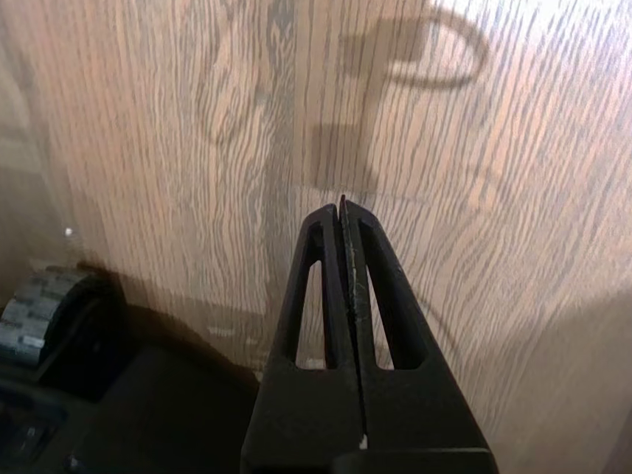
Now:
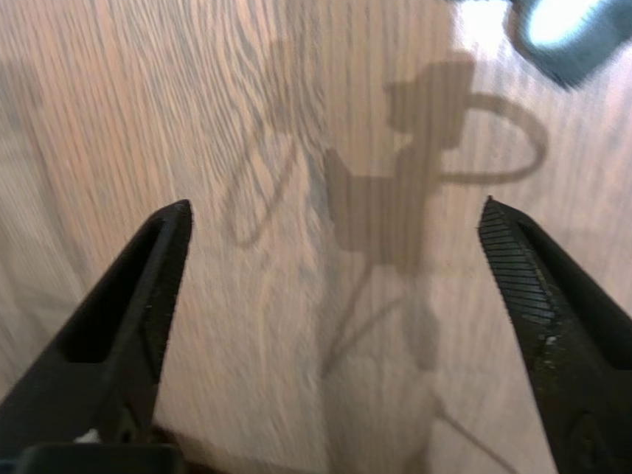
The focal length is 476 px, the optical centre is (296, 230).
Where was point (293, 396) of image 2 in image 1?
[238, 230]
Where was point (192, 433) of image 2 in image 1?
[137, 272]
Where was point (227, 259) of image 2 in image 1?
[184, 76]
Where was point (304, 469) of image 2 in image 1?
[243, 307]
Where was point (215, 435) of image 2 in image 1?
[159, 274]
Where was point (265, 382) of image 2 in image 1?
[212, 215]
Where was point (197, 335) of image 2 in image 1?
[147, 162]
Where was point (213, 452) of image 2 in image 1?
[156, 293]
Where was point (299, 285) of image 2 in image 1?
[253, 107]
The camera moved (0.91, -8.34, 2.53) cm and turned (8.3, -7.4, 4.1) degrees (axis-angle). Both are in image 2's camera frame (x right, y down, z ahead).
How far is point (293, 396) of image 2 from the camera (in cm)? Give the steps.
Match in image 1: (238, 230)
Lens distortion: small
Corrected for the turn = (238, 230) rotated by (-8.3, 7.4, -4.1) degrees = (302, 301)
Parallax in y = 301 - 396 = -95 px
Pixels from centre = 301 - 230 = 71 px
Depth = (focal length × move down - pixels from centre × move ahead) / parallax = (476 × (-8.34) - 71 × 2.53) / (-95) = (-3969.84 - 179.63) / (-95) = -4149.47 / (-95) = 43.7 cm
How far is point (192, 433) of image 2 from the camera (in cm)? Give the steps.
Match in image 1: (137, 272)
Lens distortion: small
Corrected for the turn = (137, 272) rotated by (-8.3, 7.4, -4.1) degrees = (206, 349)
Parallax in y = 349 - 433 = -84 px
Pixels from centre = 349 - 230 = 119 px
Depth = (focal length × move down - pixels from centre × move ahead) / parallax = (476 × (-8.34) - 119 × 2.53) / (-84) = (-3969.84 - 301.07) / (-84) = -4270.91 / (-84) = 50.8 cm
